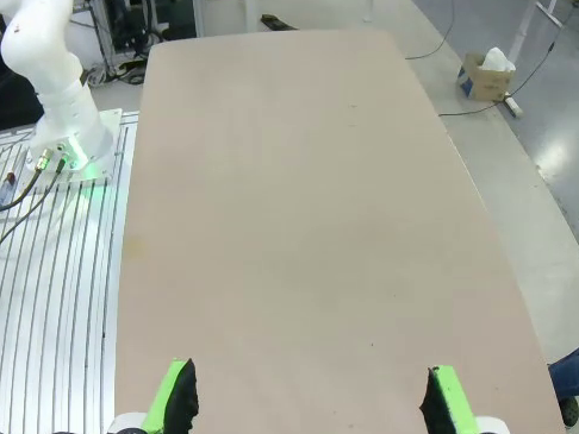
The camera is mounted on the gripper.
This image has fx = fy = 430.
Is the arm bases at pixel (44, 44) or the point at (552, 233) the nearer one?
the arm bases at pixel (44, 44)
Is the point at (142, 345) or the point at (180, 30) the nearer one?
the point at (142, 345)
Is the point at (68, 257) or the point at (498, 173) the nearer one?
the point at (68, 257)
